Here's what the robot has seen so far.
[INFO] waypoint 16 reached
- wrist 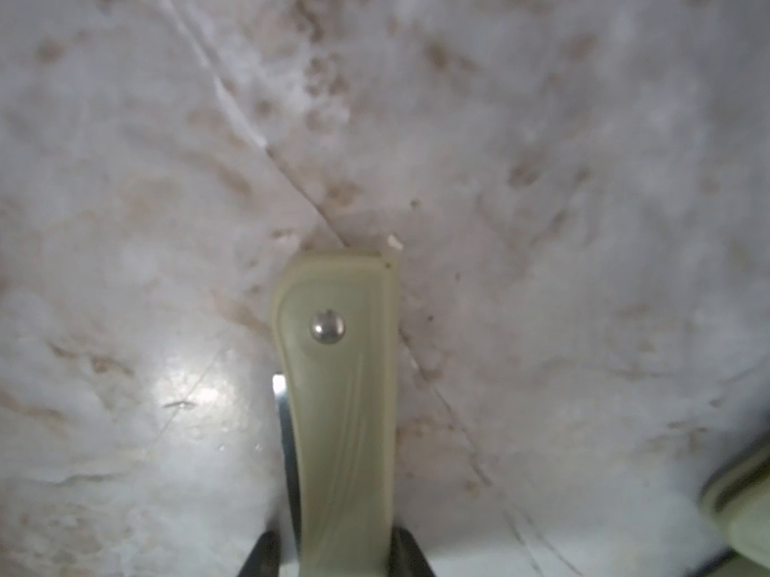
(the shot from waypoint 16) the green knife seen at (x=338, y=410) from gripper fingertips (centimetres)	4.6
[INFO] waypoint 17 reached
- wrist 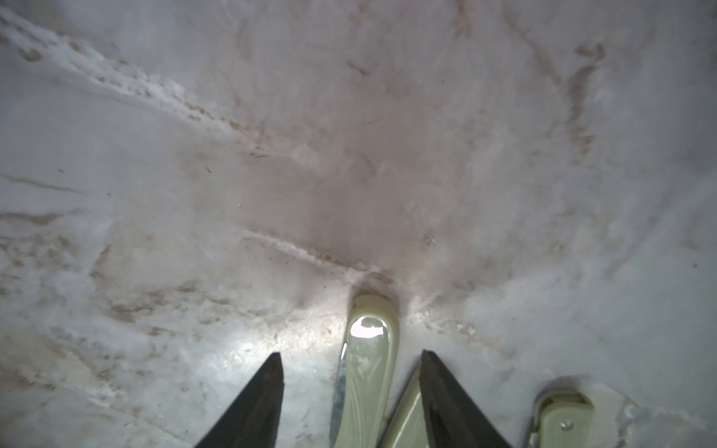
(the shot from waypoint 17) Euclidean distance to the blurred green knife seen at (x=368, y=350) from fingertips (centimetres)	1.0
